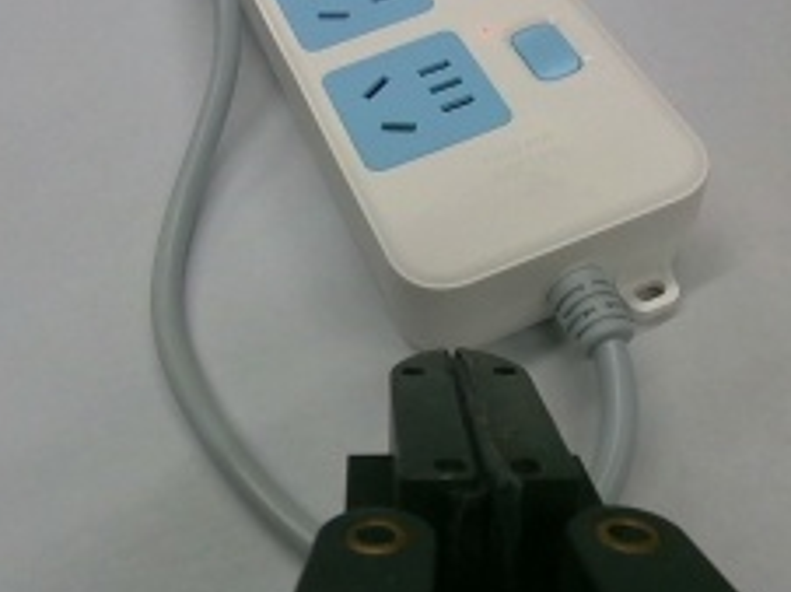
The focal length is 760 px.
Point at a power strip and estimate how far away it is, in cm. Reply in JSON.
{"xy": [512, 155], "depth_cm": 16.2}
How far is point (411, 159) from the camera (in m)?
0.163
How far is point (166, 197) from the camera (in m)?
0.204
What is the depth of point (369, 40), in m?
0.181
